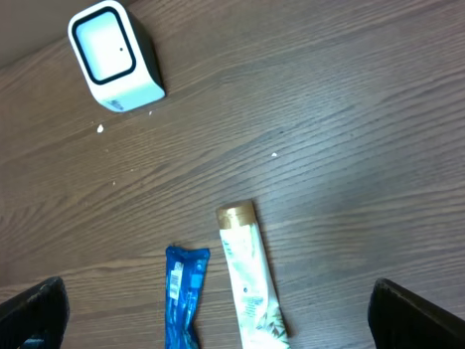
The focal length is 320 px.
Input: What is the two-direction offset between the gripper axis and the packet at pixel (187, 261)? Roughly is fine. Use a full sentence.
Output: It's 0.04 m left and 0.22 m down in the gripper's frame.
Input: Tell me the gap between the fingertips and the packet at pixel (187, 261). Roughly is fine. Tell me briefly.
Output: 0.37 m, roughly.
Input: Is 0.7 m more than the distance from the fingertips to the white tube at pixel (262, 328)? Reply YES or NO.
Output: YES
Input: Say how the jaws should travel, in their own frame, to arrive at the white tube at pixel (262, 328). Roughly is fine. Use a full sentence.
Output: Move the gripper 0.05 m right, 0.26 m down and 0.21 m forward.
